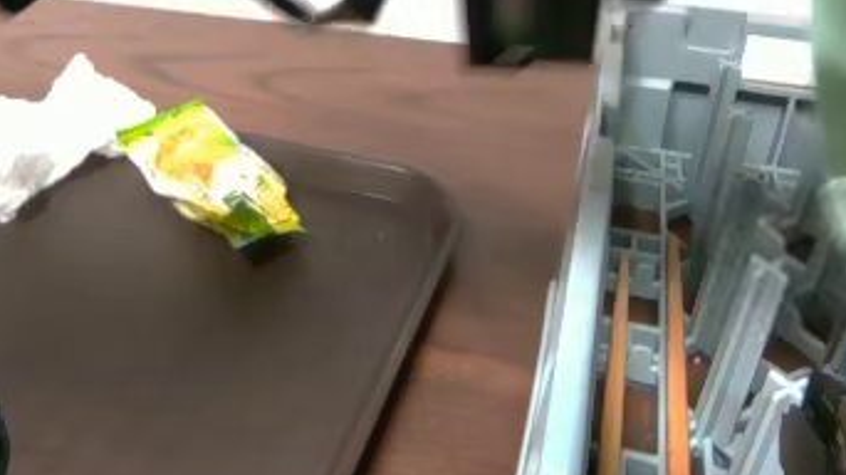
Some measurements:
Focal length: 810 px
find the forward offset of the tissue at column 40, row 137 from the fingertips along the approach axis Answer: 32.2 centimeters.
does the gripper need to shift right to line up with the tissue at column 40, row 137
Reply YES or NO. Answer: NO.
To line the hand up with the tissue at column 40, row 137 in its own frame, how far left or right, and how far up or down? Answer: 18.7 centimeters left and 10.2 centimeters down.
